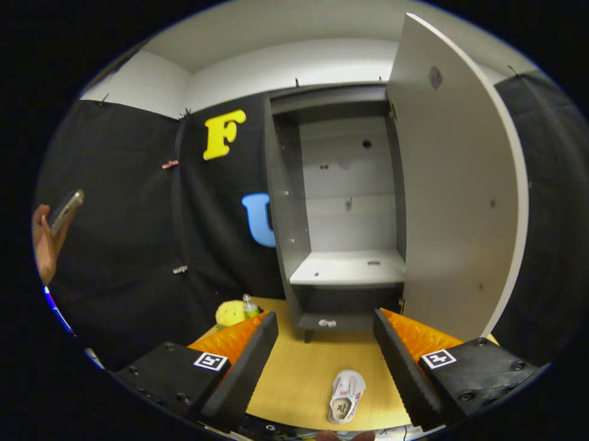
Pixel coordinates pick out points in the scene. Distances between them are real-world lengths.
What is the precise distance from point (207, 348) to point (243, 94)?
1219 millimetres

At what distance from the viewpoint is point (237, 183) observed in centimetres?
91.4

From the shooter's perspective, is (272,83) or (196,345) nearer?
(196,345)

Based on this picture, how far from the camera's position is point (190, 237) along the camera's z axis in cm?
96.7

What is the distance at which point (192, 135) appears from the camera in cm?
94.4

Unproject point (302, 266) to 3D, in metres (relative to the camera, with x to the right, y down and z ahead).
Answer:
(0.024, 0.166, 0.625)

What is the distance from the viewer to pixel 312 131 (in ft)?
2.32

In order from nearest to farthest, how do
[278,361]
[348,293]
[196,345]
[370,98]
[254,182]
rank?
1. [196,345]
2. [370,98]
3. [278,361]
4. [348,293]
5. [254,182]

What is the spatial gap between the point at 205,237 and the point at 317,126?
79.1 cm

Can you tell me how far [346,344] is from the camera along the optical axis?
21.23 inches

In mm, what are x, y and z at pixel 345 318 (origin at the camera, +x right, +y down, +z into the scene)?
(149, 355, 551)

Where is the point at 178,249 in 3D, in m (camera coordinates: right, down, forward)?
(-0.642, 0.169, 0.957)

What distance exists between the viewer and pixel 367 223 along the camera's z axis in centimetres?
71.0

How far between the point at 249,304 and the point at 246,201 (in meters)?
0.51

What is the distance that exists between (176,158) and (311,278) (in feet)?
3.34

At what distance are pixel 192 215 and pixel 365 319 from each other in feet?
3.13

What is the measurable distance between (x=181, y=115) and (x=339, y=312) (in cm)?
143.6

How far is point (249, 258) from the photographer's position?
0.94 metres

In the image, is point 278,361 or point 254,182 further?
point 254,182

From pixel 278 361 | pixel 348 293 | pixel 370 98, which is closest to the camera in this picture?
pixel 370 98

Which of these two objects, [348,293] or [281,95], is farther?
[348,293]

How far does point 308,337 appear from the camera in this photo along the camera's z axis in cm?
60.0

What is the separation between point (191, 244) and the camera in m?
0.97
